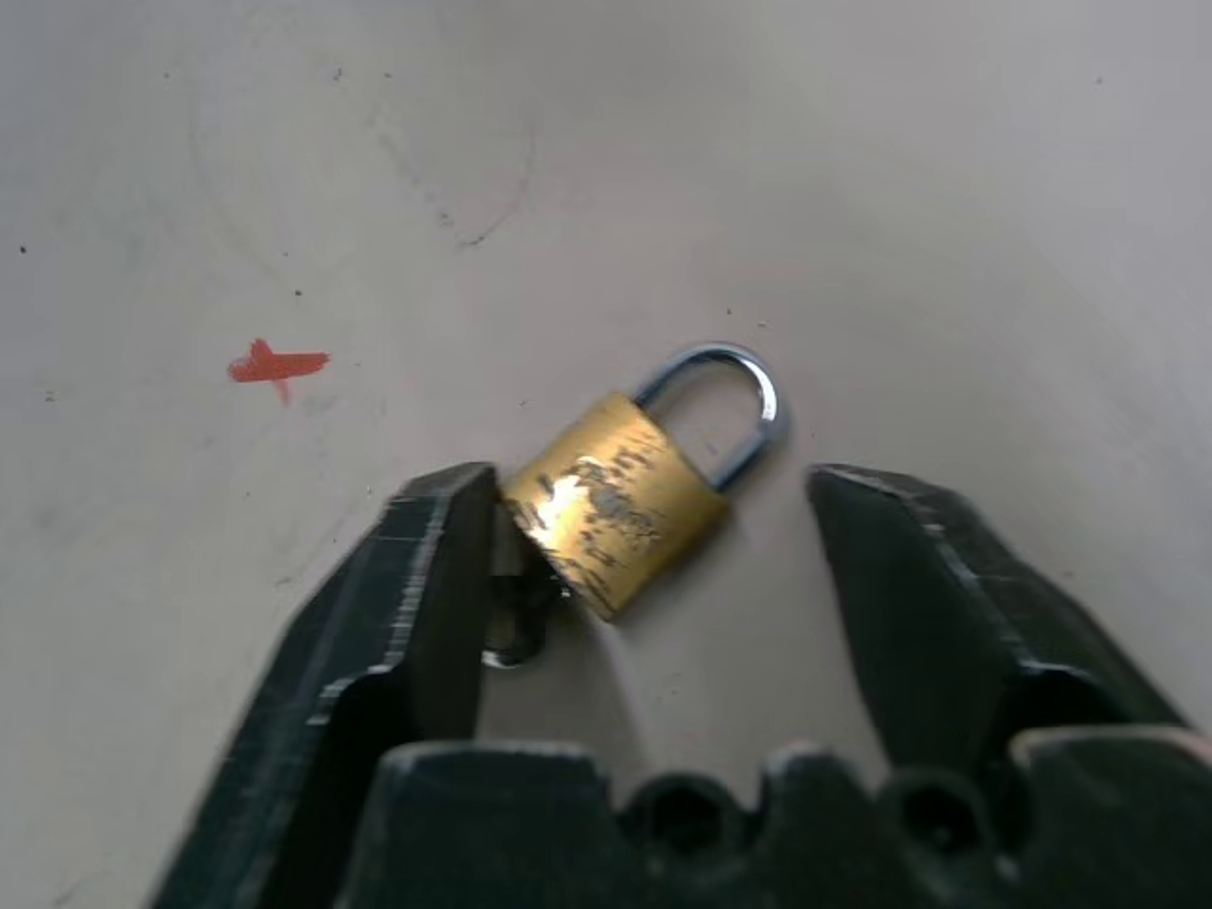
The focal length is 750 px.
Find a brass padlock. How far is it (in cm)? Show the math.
Location: (612, 502)
Endpoints: (598, 403), (712, 525)
Size in pixels = √((712 - 598)² + (525 - 403)²) = 167 px
Real size ≈ 2.3 cm
Depth = focal length · real size / size in pixels = 750 · 2.3 / 167 = 10.3 cm
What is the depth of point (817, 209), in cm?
11.4
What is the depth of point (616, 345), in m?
0.11
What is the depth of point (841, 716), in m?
0.10
